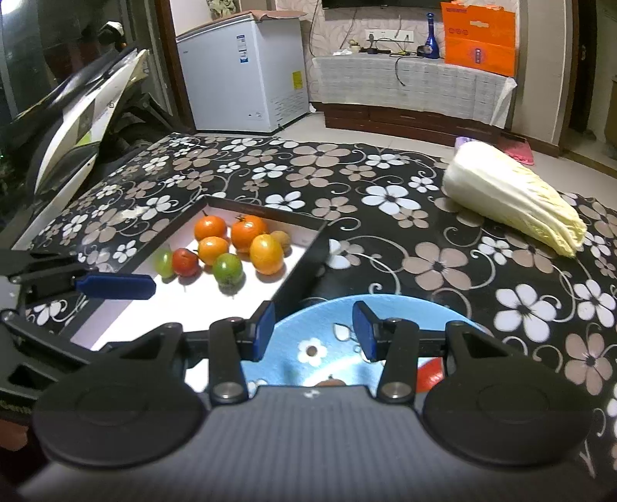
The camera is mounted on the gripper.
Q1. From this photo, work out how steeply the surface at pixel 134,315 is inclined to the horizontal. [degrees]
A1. 0

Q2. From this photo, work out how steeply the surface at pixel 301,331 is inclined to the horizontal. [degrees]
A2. 51

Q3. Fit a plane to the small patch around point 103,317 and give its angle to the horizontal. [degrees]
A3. 84

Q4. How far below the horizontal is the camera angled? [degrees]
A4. 43

